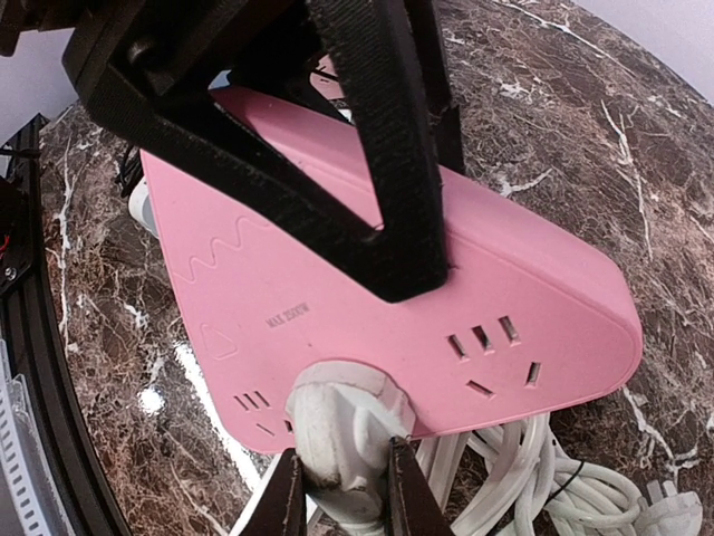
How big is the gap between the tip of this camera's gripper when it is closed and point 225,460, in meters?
0.157

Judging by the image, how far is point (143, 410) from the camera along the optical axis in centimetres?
23.0

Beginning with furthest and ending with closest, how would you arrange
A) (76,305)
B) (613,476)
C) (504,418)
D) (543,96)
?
(543,96)
(76,305)
(613,476)
(504,418)

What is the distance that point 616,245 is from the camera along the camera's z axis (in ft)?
0.767

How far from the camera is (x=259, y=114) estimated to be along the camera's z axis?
8.0cm

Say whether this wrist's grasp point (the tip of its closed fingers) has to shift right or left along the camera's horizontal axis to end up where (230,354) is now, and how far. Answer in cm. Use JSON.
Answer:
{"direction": "left", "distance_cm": 3.7}

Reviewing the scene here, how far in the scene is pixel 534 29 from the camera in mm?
342

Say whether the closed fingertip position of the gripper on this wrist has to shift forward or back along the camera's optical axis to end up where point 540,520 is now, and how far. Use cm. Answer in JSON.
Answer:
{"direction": "forward", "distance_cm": 7.1}

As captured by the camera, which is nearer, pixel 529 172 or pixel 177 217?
pixel 177 217

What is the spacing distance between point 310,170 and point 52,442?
0.320 metres

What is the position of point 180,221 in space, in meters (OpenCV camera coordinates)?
(-0.044, -0.013, 0.095)

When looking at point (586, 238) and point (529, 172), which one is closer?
point (586, 238)

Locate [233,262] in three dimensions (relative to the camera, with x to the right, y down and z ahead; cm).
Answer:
(-2.9, -0.1, 9.5)

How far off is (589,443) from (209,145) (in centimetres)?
25.0

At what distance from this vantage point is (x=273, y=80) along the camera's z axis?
0.096 meters

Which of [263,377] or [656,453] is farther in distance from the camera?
[656,453]

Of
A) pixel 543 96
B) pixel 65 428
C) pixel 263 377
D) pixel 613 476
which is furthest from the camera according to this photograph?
pixel 543 96

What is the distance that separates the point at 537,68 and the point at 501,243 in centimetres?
35.3

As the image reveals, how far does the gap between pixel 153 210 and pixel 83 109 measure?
46.4 cm

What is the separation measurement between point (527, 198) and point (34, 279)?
0.449m

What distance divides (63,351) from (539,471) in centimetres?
34.7

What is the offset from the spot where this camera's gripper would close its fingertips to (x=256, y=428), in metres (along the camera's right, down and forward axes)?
(-0.034, 0.007, 0.038)

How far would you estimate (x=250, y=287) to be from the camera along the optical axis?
9.6cm

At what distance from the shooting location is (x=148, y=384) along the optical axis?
238mm

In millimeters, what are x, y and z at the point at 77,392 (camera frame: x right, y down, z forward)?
(-213, 98, 241)

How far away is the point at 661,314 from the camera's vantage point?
0.684ft

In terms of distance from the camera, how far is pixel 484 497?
131 millimetres
